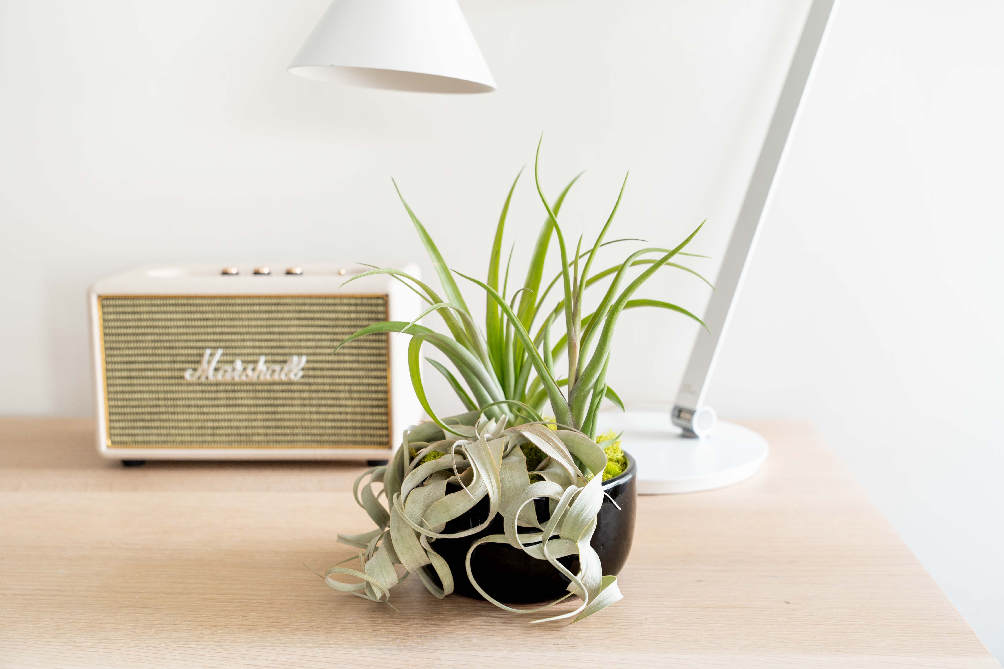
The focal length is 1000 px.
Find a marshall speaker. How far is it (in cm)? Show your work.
Location: (251, 364)
Edges: (94, 361), (405, 364)
Span in the image = sqrt((405 - 94)**2 + (364 - 361)**2) = 311 px
Real span ~ 27.2 cm
Depth = focal length * real span / span in the image = 1000 * 27.2 / 311 = 87.5 cm
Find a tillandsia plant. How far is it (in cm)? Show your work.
Location: (505, 420)
Edges: (437, 593), (625, 180)
Span in the image = sqrt((625 - 437)**2 + (593 - 180)**2) = 454 px
Real span ~ 29.6 cm
Depth = focal length * real span / span in the image = 1000 * 29.6 / 454 = 65.2 cm
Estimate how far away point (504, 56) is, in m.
0.969
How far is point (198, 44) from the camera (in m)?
0.981
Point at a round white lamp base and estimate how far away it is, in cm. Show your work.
Location: (685, 453)
Edges: (598, 425), (759, 465)
Span in the image = sqrt((759 - 598)**2 + (465 - 425)**2) = 166 px
Real span ~ 14.7 cm
Depth = focal length * real span / span in the image = 1000 * 14.7 / 166 = 88.6 cm
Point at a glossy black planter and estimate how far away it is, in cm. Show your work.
Location: (526, 569)
Edges: (436, 579), (633, 521)
Span in the image = sqrt((633 - 436)**2 + (579 - 521)**2) = 205 px
Real span ~ 13.2 cm
Depth = focal length * real span / span in the image = 1000 * 13.2 / 205 = 64.4 cm
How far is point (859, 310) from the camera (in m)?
0.997
